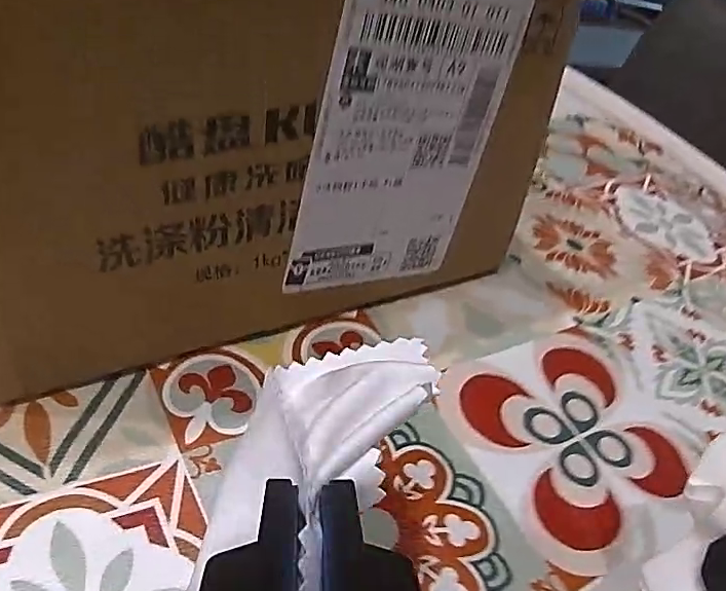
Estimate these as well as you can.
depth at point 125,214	17.1 centimeters
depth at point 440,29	18.4 centimeters
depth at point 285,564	9.2 centimeters
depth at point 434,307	26.7 centimeters
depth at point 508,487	20.2 centimeters
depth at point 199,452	19.5 centimeters
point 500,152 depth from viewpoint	23.6 centimeters
